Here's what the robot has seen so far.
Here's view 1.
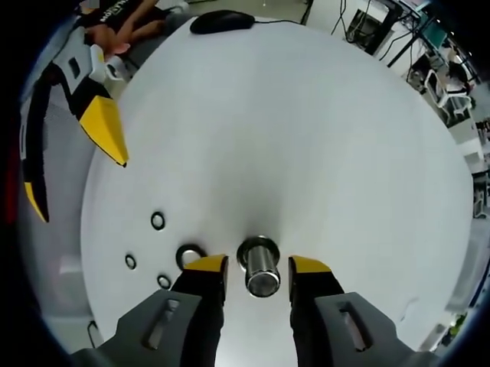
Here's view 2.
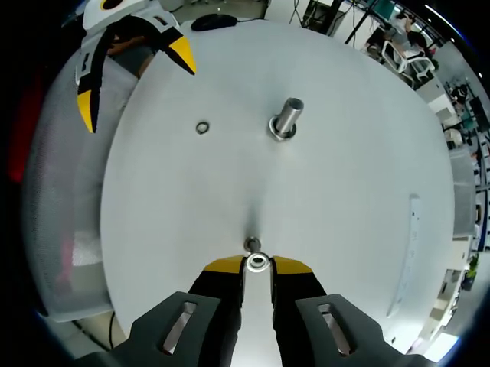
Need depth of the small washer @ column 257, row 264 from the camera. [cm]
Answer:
11.9 centimeters
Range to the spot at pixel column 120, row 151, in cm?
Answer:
18.8 centimeters
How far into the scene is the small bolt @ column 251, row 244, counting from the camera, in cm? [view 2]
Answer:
17.8 centimeters
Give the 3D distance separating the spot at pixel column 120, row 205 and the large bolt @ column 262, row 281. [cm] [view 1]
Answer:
17.5 centimeters
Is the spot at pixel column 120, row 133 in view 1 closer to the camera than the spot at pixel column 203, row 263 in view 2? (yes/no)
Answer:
Yes
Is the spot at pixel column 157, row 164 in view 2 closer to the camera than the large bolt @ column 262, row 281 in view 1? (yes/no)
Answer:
No
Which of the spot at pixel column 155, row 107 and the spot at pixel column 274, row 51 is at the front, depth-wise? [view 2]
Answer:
The spot at pixel column 155, row 107
